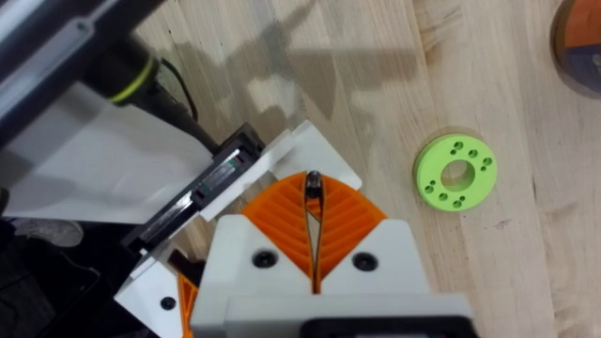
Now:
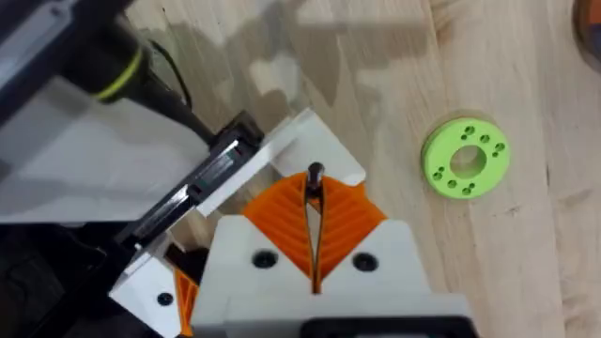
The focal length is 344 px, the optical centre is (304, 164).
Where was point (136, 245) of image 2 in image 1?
[142, 251]
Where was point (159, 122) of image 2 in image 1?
[169, 131]
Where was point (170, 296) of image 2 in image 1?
[173, 300]
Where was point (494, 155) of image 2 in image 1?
[482, 169]
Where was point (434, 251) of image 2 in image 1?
[428, 263]
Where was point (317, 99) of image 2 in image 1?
[315, 114]
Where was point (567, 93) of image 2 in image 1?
[549, 111]
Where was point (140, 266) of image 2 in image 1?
[145, 270]
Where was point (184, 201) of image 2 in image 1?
[188, 206]
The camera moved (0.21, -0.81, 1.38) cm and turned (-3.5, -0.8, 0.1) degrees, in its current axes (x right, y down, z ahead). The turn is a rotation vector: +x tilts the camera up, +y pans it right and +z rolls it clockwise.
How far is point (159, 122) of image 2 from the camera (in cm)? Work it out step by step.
Same point in image 1: (169, 131)
Lens distortion: small
Corrected for the turn = (169, 131) rotated by (3.5, 0.8, -0.1) degrees = (173, 110)
Parallax in x = 173 − 159 = 14 px
Pixels from centre = 173 − 304 = -131 px
Depth = (focal length × move right − pixels from centre × move ahead) ÷ parallax = (344 × 0.21 − (-131) × 1.38) ÷ 14 = (72.24 − (-180.78)) ÷ 14 = 253.02 ÷ 14 = 18.1 cm
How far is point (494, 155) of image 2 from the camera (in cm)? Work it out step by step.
Same point in image 1: (482, 169)
Lens distortion: small
Corrected for the turn = (482, 169) rotated by (3.5, 0.8, -0.1) degrees = (488, 148)
Parallax in y = 148 − 155 = -7 px, too small to triangulate
Depth ≈ 34.5 cm
